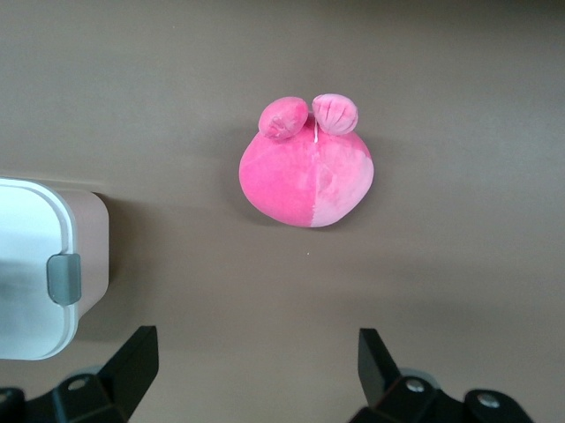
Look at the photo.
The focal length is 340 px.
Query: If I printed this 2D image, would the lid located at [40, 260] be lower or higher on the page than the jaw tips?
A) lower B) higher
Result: B) higher
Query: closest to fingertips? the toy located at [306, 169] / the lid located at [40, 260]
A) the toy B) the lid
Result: A) the toy
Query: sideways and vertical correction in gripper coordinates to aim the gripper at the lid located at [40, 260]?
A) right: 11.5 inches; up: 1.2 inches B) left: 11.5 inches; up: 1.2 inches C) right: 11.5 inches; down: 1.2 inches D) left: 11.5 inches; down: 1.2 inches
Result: D) left: 11.5 inches; down: 1.2 inches
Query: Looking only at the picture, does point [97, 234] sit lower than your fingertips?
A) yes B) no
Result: B) no
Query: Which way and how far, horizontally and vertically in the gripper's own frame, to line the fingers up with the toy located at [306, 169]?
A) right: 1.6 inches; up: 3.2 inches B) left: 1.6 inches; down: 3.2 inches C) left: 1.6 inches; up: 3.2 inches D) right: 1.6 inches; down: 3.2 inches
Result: A) right: 1.6 inches; up: 3.2 inches
